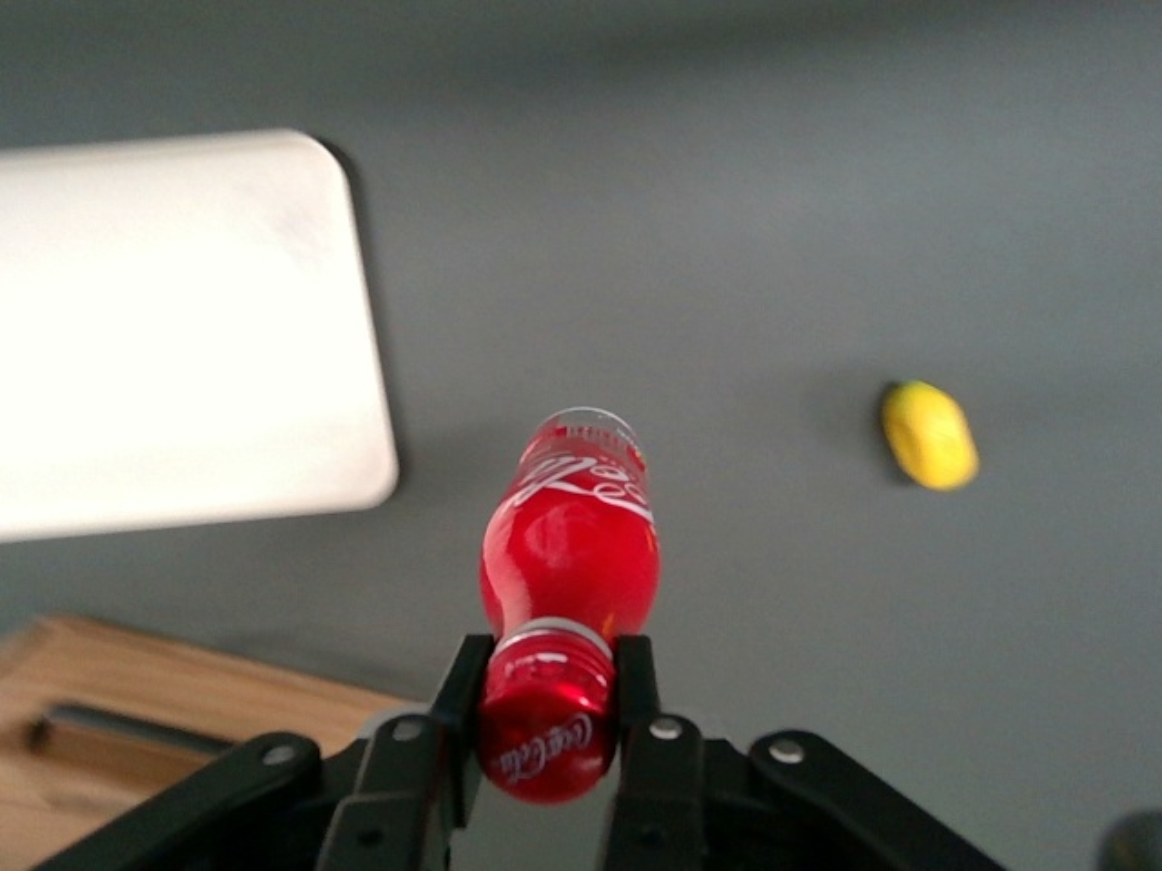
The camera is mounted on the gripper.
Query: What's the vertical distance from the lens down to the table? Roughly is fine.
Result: about 50 centimeters
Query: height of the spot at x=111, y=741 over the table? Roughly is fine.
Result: about 11 centimeters
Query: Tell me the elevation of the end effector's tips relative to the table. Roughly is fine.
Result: about 37 centimeters
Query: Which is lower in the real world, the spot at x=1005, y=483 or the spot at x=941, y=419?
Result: the spot at x=1005, y=483
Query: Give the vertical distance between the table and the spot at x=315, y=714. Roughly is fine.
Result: about 4 centimeters
